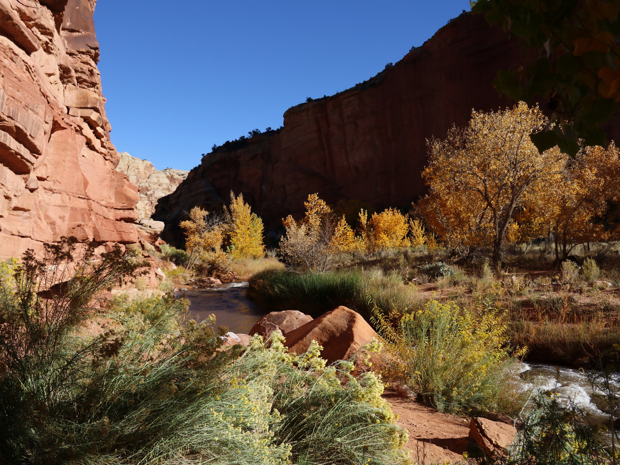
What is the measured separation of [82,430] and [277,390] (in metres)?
1.54

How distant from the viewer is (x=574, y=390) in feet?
16.8

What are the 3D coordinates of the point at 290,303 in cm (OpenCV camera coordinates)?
(-66, 231, 1165)

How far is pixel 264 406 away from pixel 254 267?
69.7ft

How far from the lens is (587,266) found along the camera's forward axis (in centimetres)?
1099

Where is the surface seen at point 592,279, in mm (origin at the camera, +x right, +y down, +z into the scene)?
(7641, 1284, 9965)

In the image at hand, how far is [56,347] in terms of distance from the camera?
1.96m

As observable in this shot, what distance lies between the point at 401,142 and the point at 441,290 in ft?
110

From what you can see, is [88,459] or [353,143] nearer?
[88,459]

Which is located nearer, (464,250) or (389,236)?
(464,250)

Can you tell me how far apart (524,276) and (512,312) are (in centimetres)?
461

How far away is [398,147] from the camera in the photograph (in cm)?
4137

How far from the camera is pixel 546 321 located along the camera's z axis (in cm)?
700

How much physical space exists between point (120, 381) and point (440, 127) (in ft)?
136

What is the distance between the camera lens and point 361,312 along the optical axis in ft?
29.6

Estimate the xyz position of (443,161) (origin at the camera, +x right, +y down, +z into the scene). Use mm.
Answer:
(5236, -2788, 14258)

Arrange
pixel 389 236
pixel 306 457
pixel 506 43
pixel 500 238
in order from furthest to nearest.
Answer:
pixel 506 43 → pixel 389 236 → pixel 500 238 → pixel 306 457

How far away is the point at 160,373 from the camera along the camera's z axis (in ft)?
6.50

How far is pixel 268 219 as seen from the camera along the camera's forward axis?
5155cm

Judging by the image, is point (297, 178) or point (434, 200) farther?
point (297, 178)

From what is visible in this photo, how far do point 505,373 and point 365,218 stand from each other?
899 inches

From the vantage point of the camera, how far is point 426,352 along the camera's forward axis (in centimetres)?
431

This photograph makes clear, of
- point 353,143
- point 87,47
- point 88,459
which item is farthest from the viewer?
point 353,143
